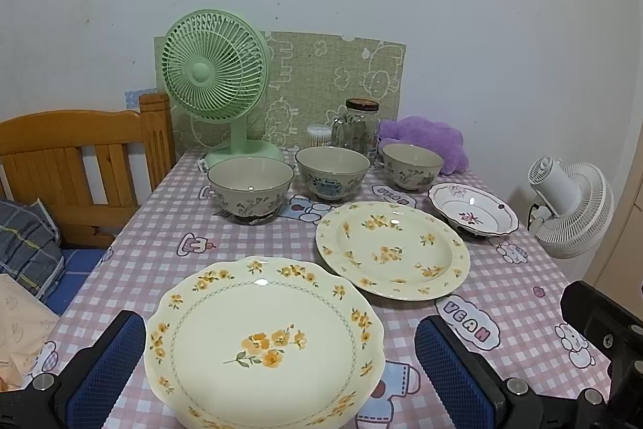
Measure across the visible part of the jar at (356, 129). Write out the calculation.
True size: about 9.7 cm
Edges: (331, 127), (377, 131)
Size in pixels = sqrt((377 - 331)^2 + (131 - 127)^2) = 46 px
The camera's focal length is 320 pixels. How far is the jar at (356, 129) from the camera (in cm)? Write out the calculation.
Distance = focal length * true size / size in pixels = 320 * 9.7 / 46 = 67.5 cm
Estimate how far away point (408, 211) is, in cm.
46.0
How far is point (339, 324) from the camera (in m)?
0.301
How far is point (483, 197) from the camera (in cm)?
52.7
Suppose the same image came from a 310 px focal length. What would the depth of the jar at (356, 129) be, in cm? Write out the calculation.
Distance = focal length * true size / size in pixels = 310 * 9.7 / 46 = 65.4 cm
